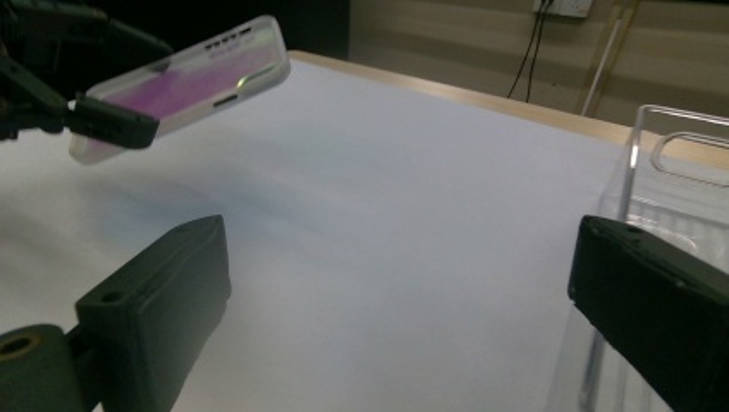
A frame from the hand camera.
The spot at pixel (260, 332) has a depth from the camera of 20.0 cm.
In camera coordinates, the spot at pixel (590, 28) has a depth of 121.6 cm.
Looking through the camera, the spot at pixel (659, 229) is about 26.1 cm away.
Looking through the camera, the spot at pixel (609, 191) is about 28.5 cm away.
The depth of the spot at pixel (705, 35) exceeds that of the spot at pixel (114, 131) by 88.6 cm.
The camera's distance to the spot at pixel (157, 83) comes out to 26.0 cm.
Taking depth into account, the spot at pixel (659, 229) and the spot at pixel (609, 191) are 4.1 cm apart.
